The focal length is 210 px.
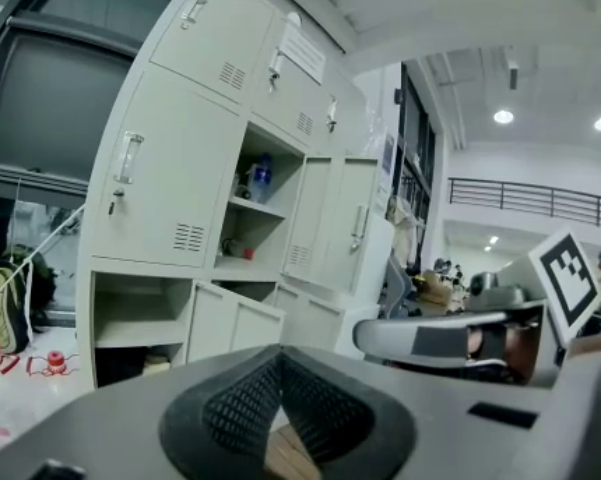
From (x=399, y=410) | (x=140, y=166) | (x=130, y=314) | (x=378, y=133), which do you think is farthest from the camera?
(x=378, y=133)

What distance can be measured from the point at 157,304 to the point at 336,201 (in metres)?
0.763

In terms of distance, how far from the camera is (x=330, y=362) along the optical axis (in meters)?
0.093

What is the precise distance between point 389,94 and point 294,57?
2.441 m

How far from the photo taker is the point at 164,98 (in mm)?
374

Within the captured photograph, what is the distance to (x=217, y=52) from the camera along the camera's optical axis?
0.434m

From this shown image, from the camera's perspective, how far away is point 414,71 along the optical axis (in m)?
3.915

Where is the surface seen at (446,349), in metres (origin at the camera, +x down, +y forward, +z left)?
(0.066, 0.108, -0.090)

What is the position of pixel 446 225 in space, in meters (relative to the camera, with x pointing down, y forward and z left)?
(-0.492, 6.417, -4.885)

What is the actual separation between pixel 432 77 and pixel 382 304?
609.0 cm

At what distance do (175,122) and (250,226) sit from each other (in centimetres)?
56.0

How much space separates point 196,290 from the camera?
1.674 ft

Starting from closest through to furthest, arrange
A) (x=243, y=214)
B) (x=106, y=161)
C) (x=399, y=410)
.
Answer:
(x=399, y=410) → (x=106, y=161) → (x=243, y=214)

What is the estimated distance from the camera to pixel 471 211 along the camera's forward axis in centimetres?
593.0

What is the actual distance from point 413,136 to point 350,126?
15.867 ft

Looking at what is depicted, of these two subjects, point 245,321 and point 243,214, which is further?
point 243,214

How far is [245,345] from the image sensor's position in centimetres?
45.8

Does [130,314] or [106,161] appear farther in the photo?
[130,314]

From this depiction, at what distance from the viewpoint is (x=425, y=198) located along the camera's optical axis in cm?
567.9

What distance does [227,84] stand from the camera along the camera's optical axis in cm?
47.6

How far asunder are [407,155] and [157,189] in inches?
176.87

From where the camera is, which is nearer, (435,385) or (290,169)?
(435,385)

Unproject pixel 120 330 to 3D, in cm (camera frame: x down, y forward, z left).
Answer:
(26.7, 46.6, 52.0)
